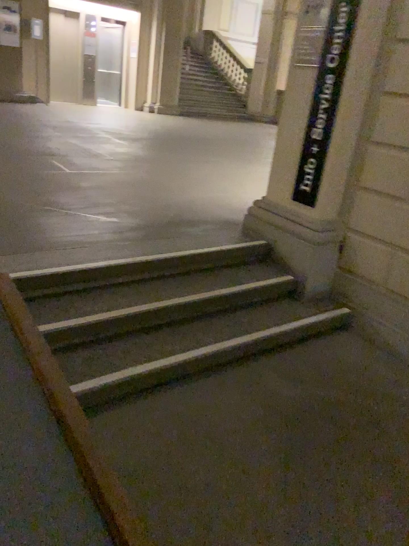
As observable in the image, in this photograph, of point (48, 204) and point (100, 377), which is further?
point (48, 204)

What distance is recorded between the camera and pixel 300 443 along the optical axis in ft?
6.59

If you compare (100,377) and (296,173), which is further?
(296,173)

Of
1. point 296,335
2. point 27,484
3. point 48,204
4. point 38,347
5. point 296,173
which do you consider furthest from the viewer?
point 48,204

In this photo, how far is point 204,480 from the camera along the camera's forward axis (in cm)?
176

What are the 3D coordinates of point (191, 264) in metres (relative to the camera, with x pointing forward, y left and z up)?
(2.94, 0.08, 0.02)

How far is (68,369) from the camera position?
206 cm

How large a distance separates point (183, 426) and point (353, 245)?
66.1 inches

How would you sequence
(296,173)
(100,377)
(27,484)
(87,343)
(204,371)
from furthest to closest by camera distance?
(296,173), (204,371), (87,343), (100,377), (27,484)

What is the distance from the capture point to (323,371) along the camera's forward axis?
8.40ft

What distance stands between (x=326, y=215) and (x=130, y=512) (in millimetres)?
2124

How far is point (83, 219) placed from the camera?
324 cm

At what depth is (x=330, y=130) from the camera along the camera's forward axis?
2770 millimetres

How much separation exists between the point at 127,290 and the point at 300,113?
5.32 feet

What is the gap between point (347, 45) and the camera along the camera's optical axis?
8.59 ft

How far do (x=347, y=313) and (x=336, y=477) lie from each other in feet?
4.45

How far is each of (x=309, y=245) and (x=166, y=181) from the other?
212cm

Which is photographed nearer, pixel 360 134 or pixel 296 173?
pixel 360 134

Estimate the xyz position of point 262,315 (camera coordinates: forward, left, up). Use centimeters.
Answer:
(280, -36, -30)

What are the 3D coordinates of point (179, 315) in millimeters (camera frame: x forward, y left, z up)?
(2596, 142, -279)

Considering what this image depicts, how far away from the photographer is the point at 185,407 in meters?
2.14

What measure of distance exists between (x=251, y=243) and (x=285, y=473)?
164 centimetres

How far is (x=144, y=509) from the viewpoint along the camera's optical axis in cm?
161
